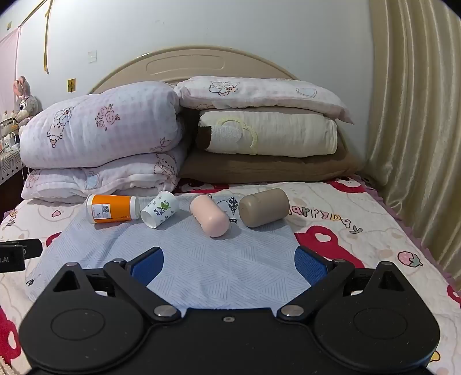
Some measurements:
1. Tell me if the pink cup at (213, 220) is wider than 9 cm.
No
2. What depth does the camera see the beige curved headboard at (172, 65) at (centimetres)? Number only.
90.0
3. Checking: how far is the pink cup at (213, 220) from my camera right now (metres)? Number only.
0.455
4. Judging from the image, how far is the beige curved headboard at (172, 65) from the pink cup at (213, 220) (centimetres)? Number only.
89.1
